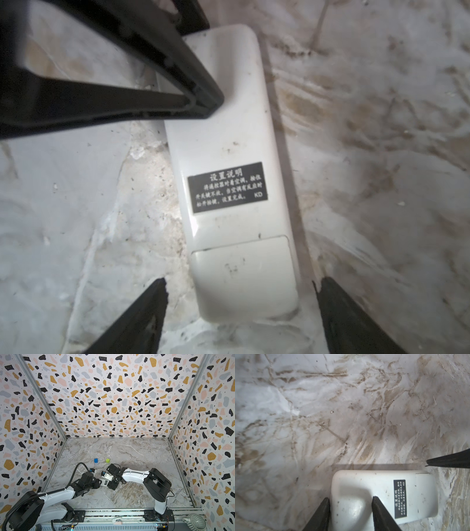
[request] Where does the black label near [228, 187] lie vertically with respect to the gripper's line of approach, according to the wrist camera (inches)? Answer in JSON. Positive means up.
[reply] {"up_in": 1.6}
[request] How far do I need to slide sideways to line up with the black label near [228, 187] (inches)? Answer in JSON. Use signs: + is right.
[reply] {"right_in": -0.2}
